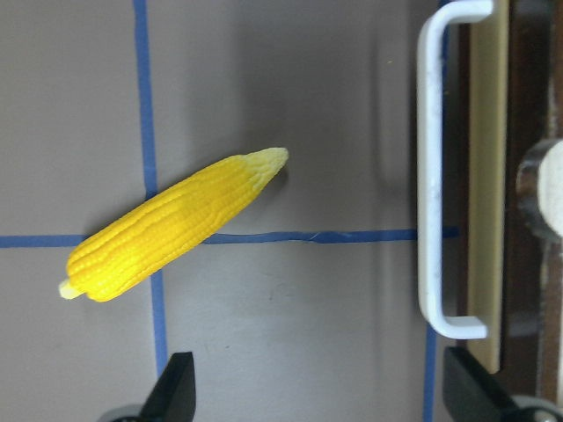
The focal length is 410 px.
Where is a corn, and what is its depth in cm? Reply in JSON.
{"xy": [114, 259], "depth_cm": 28.5}
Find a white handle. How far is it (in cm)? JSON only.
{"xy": [428, 279], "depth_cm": 21.8}
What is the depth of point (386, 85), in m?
0.34
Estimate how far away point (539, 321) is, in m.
0.21
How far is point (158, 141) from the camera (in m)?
0.33
